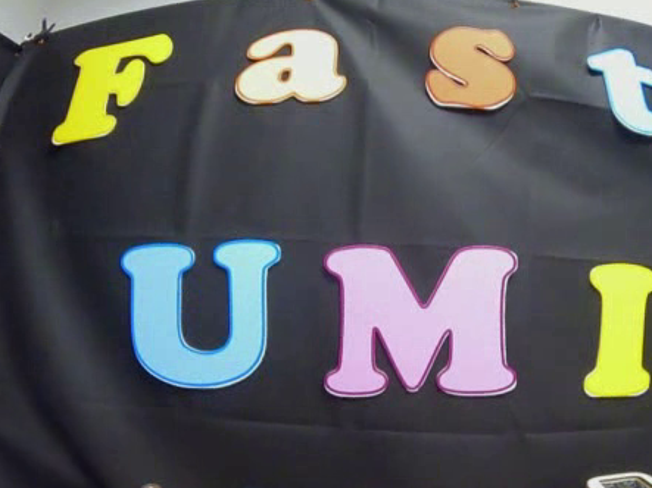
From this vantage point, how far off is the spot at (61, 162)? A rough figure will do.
Approximately 1.03m.
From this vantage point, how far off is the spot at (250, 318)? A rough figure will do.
Approximately 0.88m.
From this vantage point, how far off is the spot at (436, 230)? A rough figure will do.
Approximately 0.90m.
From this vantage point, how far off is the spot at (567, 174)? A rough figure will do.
Approximately 0.90m.
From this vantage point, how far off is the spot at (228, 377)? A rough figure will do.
Approximately 0.86m.
